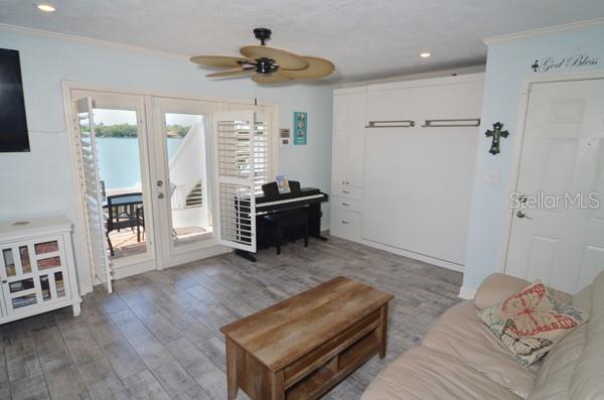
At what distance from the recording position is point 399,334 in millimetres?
2643

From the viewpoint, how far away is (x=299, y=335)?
1785 millimetres

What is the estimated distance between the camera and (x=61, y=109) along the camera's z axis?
2.98 metres

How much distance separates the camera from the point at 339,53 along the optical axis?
3385mm

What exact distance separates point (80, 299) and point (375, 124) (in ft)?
12.8

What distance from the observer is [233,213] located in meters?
4.20

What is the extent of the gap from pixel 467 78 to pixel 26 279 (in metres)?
4.60

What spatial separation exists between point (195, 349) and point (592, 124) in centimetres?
350

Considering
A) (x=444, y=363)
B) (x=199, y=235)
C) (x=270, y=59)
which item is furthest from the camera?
(x=199, y=235)

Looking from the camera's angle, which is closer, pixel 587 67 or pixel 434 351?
pixel 434 351

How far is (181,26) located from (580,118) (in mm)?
3267

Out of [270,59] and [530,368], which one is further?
[270,59]

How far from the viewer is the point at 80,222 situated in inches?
126

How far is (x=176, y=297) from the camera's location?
3.19 meters

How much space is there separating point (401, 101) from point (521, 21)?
1799 millimetres

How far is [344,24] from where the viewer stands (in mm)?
2520

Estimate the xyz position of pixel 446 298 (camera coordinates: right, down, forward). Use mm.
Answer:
(1454, 993, 3250)

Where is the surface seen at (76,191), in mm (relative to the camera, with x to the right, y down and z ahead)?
(-2191, -78, 3131)

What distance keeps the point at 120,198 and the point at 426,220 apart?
3662 mm

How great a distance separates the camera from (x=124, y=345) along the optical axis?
245cm

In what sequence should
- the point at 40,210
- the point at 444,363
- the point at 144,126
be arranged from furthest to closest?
the point at 144,126 → the point at 40,210 → the point at 444,363

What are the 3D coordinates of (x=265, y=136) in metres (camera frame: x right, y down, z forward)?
(-0.51, -0.89, 4.52)

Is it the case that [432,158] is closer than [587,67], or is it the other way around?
[587,67]
